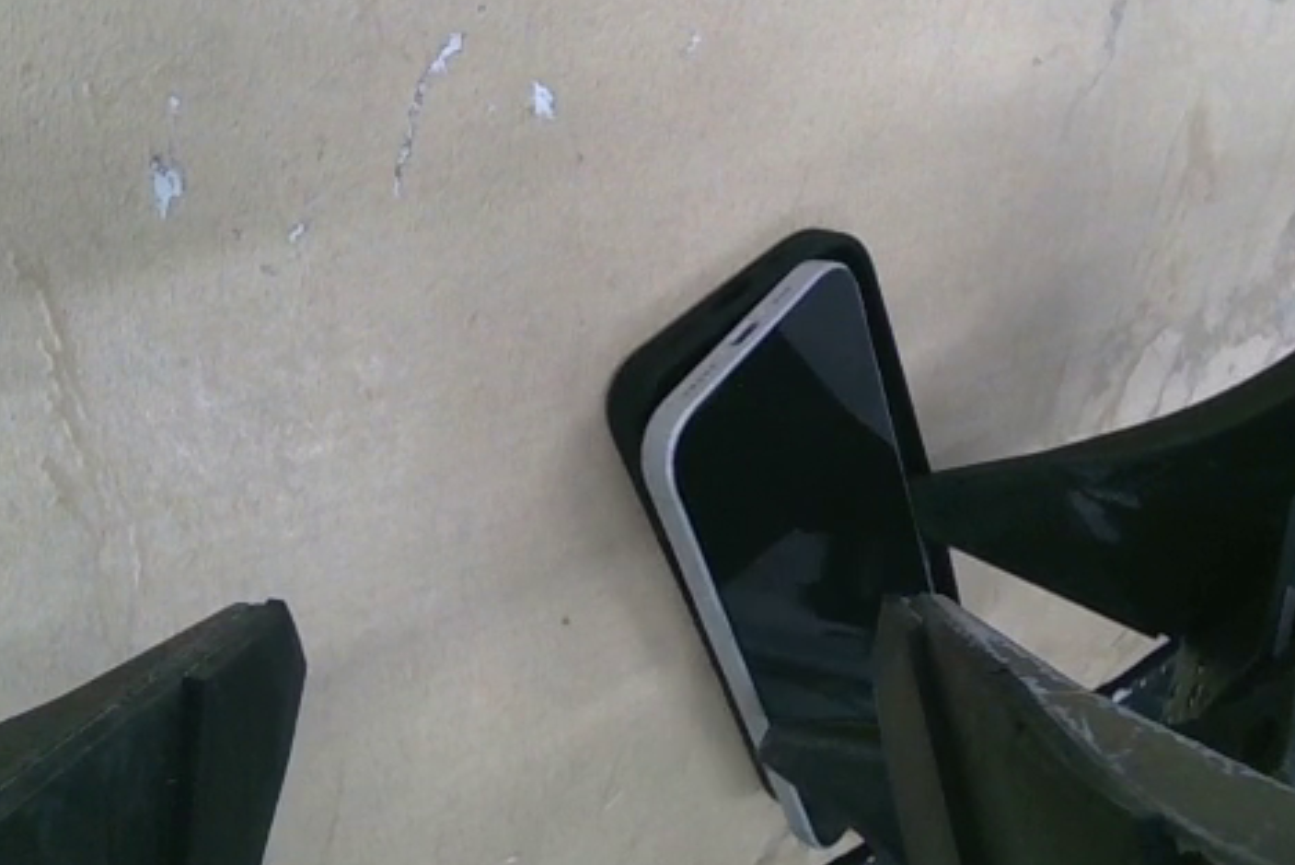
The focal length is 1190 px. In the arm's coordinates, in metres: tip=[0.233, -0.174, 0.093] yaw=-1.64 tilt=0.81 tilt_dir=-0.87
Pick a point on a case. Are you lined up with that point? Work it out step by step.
Case: at (644, 388)
Spot straight below the gripper: (316, 443)
Error right in the picture ≈ 0.069 m
Error up in the picture ≈ 0.000 m
Picture right, in the arm's axes = (cos(yaw), sin(yaw)) = (cos(-1.64), sin(-1.64)) = (-0.069, -0.998)
Picture up, in the arm's axes = (-sin(yaw), cos(yaw)) = (0.998, -0.069)
Move = error right × picture right + error up × picture up = 0.069 × (-0.069, -0.998) + 0.000 × (0.998, -0.069) = (-0.005, -0.069) m
Target = tip + move = (0.233, -0.174) + (-0.005, -0.069) = (0.228, -0.243) m
Length of the move = √((-0.005)² + (-0.069)²) = 0.069 m
Lined up (within 0.02 m)? 0.069 ≥ 0.02, so no
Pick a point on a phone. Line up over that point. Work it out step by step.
Phone: at (799, 493)
Spot straight below the gripper: (316, 443)
Error right in the picture ≈ 0.111 m
Error up in the picture ≈ -0.031 m
Picture right, in the arm's axes = (cos(yaw), sin(yaw)) = (cos(-1.64), sin(-1.64)) = (-0.069, -0.998)
Picture up, in the arm's axes = (-sin(yaw), cos(yaw)) = (0.998, -0.069)
Move = error right × picture right + error up × picture up = 0.111 × (-0.069, -0.998) + (-0.031) × (0.998, -0.069) = (-0.039, -0.109) m
Target = tip + move = (0.233, -0.174) + (-0.039, -0.109) = (0.194, -0.283) m
Length of the move = √((-0.039)² + (-0.109)²) = 0.116 m
Lined up before moving (within 0.02 m)? 0.116 ≥ 0.02, so no
